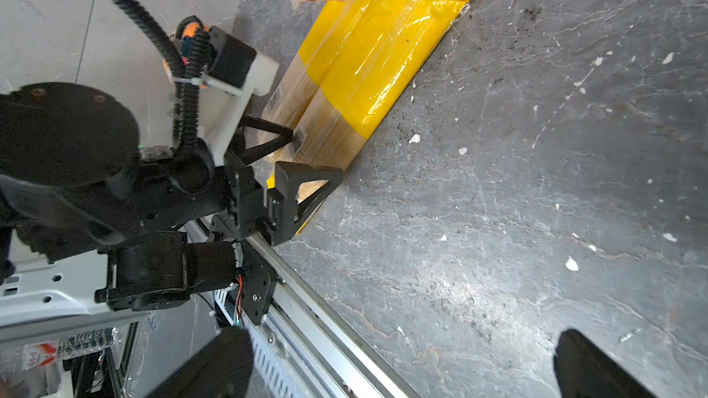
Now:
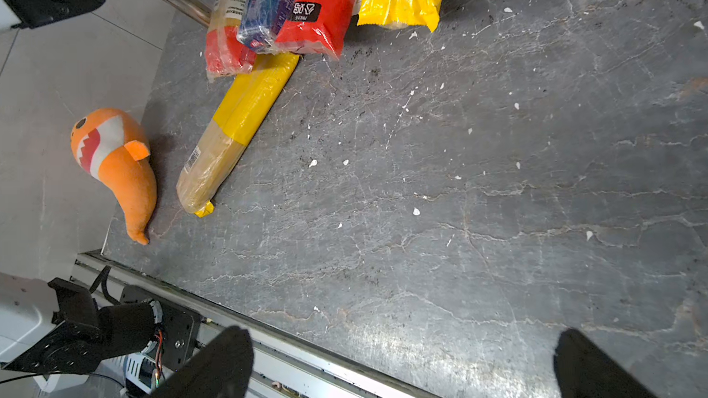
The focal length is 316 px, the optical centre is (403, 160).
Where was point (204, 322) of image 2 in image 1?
[280, 282]
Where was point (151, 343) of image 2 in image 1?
[232, 285]
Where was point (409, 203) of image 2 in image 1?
[561, 247]
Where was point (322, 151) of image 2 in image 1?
[429, 125]
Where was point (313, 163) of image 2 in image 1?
[414, 139]
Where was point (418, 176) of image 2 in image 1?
[586, 210]
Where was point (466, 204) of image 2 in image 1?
[679, 289]
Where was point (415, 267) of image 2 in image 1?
[555, 347]
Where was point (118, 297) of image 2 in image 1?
[208, 224]
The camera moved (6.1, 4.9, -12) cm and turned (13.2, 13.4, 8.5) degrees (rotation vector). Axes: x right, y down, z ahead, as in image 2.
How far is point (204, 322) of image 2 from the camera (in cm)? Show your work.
Match in image 1: (280, 282)
Lens distortion: small, but non-square pixels can throw off triangulation
Depth by eye ≈ 43.7 cm
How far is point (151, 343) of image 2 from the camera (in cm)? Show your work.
Match in image 1: (232, 285)
Lens distortion: small, but non-square pixels can throw off triangulation
Depth by eye ≈ 44.4 cm
